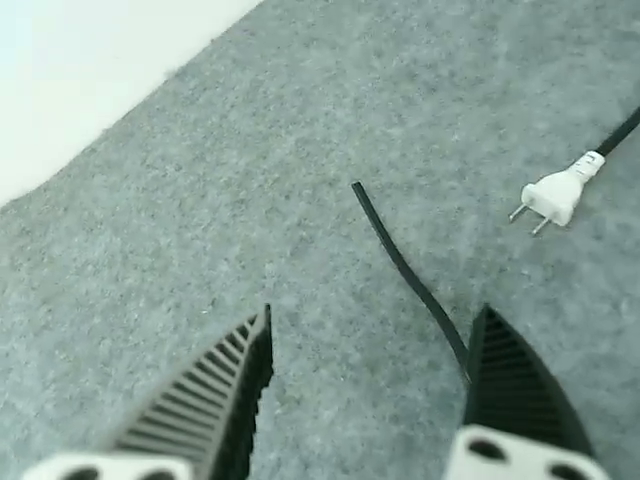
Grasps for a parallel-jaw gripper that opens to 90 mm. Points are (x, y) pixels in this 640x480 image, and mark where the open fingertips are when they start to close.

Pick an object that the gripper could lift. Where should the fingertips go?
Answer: [[348, 216], [390, 199]]

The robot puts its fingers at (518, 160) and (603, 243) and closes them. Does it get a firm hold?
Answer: Yes

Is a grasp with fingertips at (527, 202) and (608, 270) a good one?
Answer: No

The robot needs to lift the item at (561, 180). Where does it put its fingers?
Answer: [[535, 163], [604, 225]]

